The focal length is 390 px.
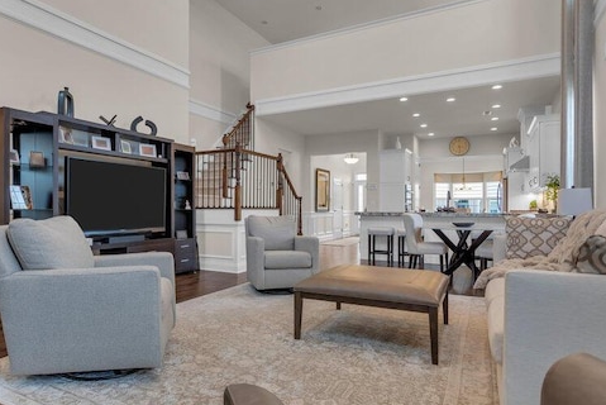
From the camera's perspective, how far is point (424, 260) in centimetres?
686

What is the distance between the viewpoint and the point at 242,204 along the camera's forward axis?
668cm

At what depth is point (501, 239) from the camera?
4.23 m

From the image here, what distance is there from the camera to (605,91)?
157 inches

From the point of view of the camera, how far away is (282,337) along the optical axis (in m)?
2.83

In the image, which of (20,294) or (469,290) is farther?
(469,290)

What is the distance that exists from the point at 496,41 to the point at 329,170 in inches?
262

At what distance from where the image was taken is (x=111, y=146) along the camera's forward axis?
4724 millimetres

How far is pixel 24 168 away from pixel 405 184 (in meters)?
7.70

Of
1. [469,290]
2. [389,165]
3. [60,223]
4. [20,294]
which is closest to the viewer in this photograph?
[20,294]

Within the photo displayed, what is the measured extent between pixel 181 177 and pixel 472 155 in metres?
8.26

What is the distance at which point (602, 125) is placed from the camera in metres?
4.13

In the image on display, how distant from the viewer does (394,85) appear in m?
6.71

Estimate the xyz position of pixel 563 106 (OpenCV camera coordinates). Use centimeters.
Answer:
(297, -109, 473)

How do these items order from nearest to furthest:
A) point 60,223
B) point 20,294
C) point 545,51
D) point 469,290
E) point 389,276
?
point 20,294, point 60,223, point 389,276, point 469,290, point 545,51

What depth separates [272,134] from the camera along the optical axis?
8618mm

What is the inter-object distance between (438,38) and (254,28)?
5339 mm

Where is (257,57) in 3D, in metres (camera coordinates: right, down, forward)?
(-0.94, -2.92, 7.88)

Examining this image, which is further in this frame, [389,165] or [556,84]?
[389,165]

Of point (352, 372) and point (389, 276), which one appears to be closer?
point (352, 372)

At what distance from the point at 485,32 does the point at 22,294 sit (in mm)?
6667

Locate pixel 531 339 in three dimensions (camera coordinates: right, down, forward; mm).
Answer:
(839, 508, 1496)

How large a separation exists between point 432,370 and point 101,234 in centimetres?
385
